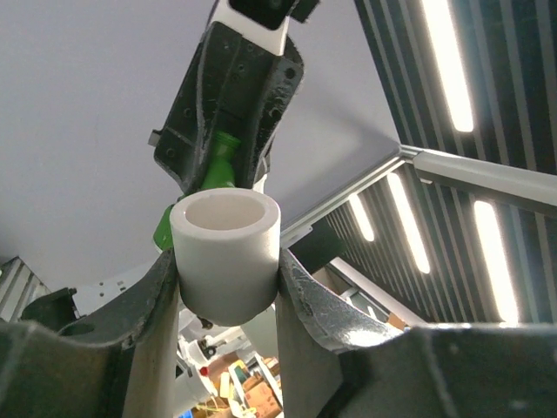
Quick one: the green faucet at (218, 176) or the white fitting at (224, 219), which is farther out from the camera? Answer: The green faucet.
